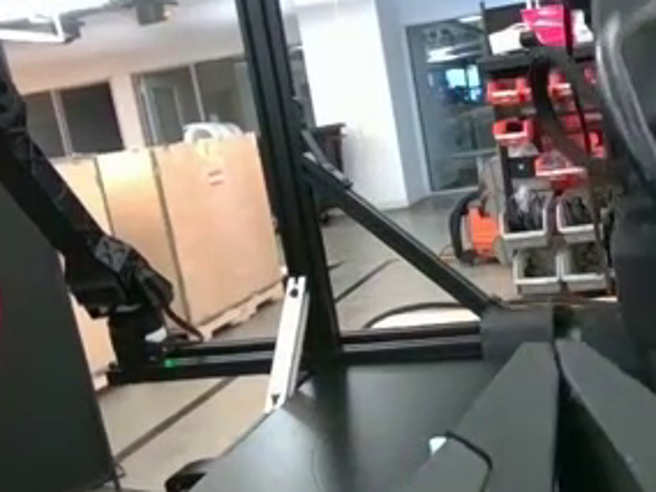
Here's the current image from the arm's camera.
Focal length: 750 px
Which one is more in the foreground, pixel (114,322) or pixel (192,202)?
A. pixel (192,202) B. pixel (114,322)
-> B
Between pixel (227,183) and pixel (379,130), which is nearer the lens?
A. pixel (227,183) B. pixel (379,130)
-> A
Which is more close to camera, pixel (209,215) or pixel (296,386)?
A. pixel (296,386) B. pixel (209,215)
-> A
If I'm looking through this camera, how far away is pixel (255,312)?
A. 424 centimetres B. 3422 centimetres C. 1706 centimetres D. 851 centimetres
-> A
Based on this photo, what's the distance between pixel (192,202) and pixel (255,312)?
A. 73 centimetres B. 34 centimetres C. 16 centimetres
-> A
